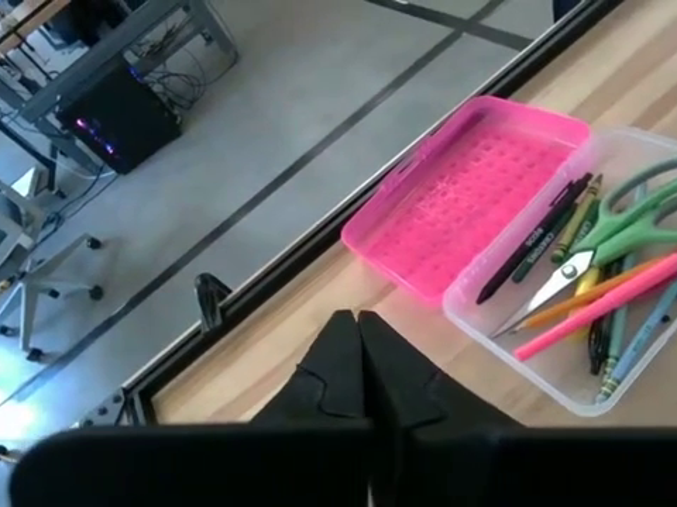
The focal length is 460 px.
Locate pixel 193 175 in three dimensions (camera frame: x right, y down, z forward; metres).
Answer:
(-0.793, -0.428, 2.470)

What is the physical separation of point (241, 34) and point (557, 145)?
10.796ft

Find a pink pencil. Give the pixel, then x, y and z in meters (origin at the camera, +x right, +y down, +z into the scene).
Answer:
(605, 303), at (0.186, 0.035, 0.322)

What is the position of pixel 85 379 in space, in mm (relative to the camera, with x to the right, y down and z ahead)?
(-1089, 542, 1902)

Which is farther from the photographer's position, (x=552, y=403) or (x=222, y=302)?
(x=222, y=302)

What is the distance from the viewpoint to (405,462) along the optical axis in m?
0.066

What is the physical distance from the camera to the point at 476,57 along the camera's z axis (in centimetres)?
199.0

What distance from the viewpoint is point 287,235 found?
1.867 metres

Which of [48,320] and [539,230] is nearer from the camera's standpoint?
[539,230]

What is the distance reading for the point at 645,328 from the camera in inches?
12.29

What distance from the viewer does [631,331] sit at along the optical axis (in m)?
0.322

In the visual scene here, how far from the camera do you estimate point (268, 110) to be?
250.6cm

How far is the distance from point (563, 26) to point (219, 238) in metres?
1.733

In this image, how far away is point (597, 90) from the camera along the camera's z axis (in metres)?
0.465

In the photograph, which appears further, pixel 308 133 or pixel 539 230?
pixel 308 133

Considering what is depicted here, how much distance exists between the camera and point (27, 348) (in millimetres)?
2098

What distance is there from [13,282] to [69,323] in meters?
0.401

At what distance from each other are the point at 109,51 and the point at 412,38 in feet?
5.872
